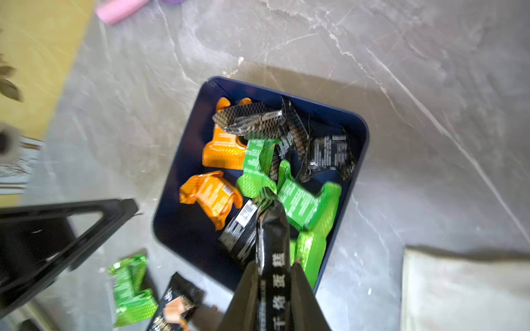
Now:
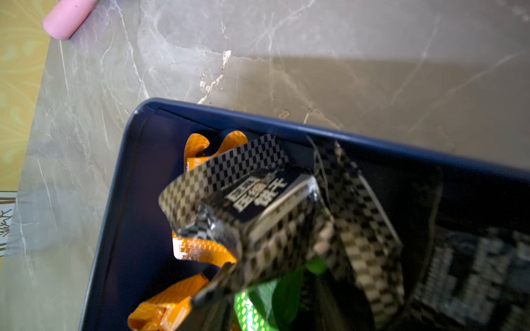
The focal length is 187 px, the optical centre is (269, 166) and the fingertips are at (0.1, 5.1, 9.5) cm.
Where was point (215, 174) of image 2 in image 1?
[238, 111]
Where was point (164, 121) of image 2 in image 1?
[212, 88]
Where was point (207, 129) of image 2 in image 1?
[228, 97]
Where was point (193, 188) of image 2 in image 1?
[229, 114]
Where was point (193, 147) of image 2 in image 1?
[221, 105]
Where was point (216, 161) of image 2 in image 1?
[238, 107]
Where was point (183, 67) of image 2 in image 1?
[212, 62]
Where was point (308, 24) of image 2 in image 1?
[285, 52]
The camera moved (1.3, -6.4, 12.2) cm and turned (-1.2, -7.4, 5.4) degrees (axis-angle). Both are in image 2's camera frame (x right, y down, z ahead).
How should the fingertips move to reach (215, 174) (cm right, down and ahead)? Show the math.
Match in image 1: (238, 111)
Lens distortion: small, but non-square pixels can throw off triangulation
Estimated depth ~ 9.1 cm
Right of the camera = (x - centre x) * depth / focal length = (215 - 269) * 9.1 / 187 = -2.6 cm
Down from the camera = (y - centre y) * depth / focal length = (174 - 166) * 9.1 / 187 = 0.4 cm
Offset = (right, down, depth) - fingertips = (-2.6, 0.4, 9.1) - (0.1, 5.1, 9.5) = (-2.7, -4.7, -0.4) cm
Between the fingers? no
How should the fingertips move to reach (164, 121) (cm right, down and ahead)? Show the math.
Match in image 1: (212, 88)
Lens distortion: small
With the camera's turn undone = (212, 88) rotated by (1.2, 7.4, -5.4) degrees = (230, 90)
Shift in x = 230 - 164 = 66 px
Pixels from centre = 230 - 269 = -39 px
Depth = (focal length * move right - pixels from centre * move ahead) / shift = (187 * 1.3 - (-39) * 12.2) / 66 = (243.1 - (-475.8)) / 66 = 718.9 / 66 = 10.9 cm
Right of the camera = (x - centre x) * depth / focal length = (164 - 269) * 10.9 / 187 = -6.1 cm
Down from the camera = (y - centre y) * depth / focal length = (121 - 166) * 10.9 / 187 = -2.6 cm
Offset = (right, down, depth) - fingertips = (-6.1, -2.6, 10.9) - (0.1, 5.1, 9.5) = (-6.2, -7.7, 1.4) cm
Between the fingers? no
